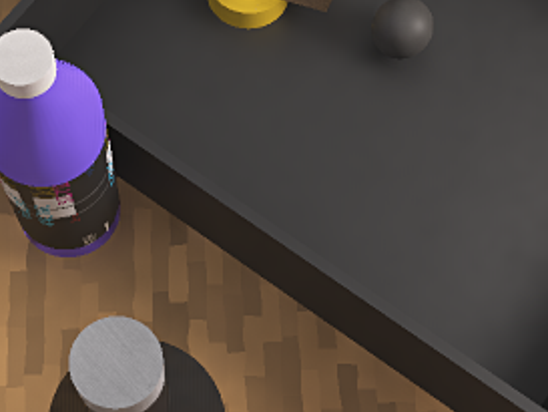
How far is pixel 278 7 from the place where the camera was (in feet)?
2.304

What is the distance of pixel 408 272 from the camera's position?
65.3cm

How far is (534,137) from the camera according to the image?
69.4 cm

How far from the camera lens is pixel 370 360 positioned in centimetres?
63.3
